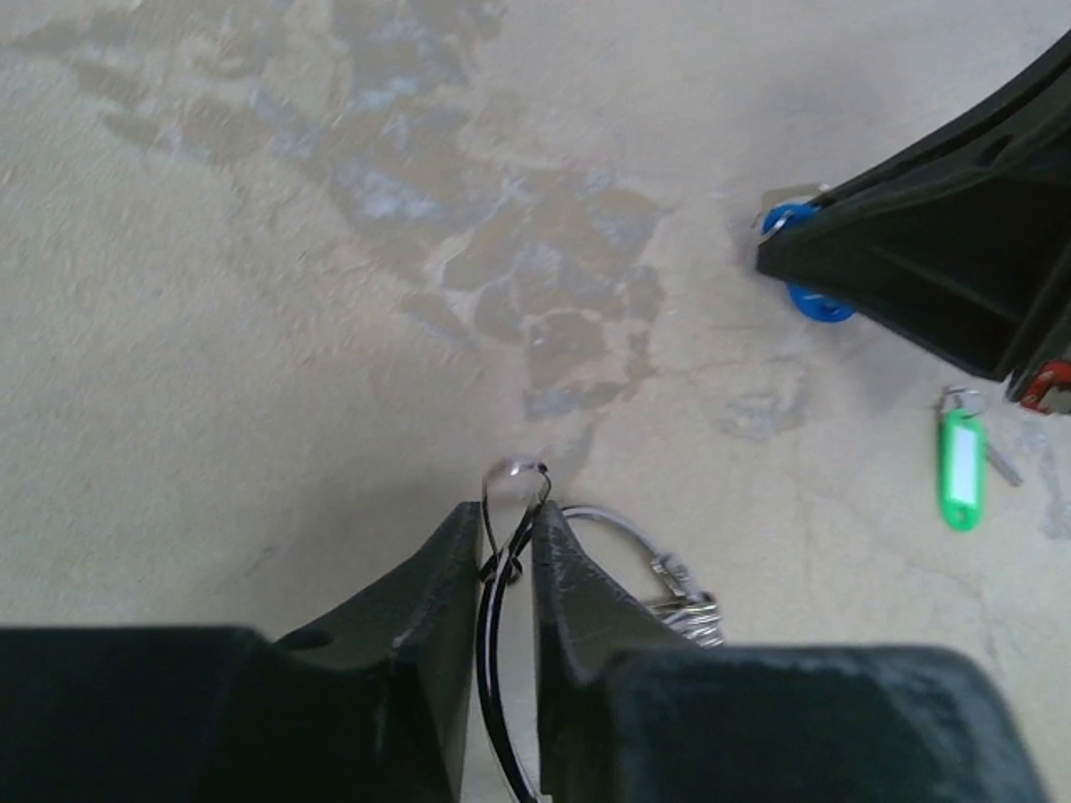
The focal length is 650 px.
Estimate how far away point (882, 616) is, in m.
0.221
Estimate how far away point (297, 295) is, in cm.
16.2
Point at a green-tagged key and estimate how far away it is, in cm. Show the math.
Location: (961, 430)
Endpoints: (963, 412), (963, 531)
Apparent size = 531 − 412 = 119 px
True size ≈ 4.7 cm
Distance = focal length × true size ÷ apparent size = 650 × 4.7 ÷ 119 = 25.7 cm
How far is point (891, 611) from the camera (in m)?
0.223
